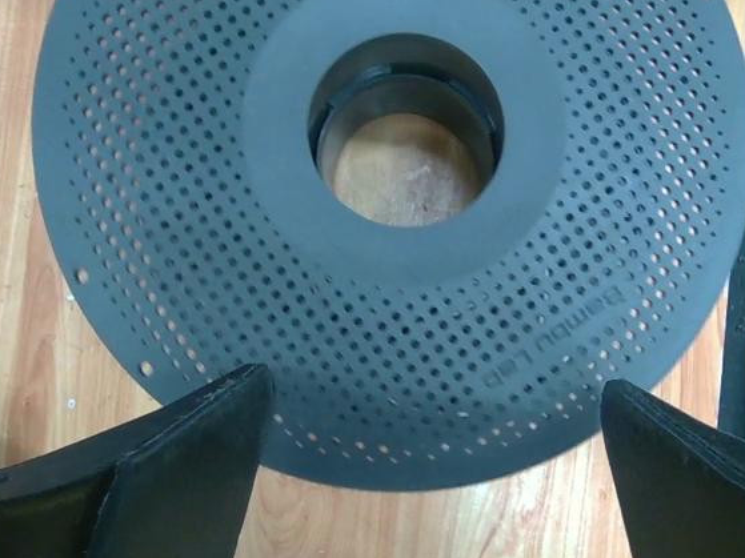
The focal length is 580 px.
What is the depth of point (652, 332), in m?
0.160
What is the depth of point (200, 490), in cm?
10.8
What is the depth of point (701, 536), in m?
0.093
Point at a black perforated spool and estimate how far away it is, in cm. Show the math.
Position in the image: (445, 333)
Opposite edges: (52, 239), (739, 239)
Apparent span = 739 − 52 = 687 px
Real span ≈ 18.6 cm
Depth = focal length × real span / apparent span = 580 × 18.6 / 687 = 15.7 cm
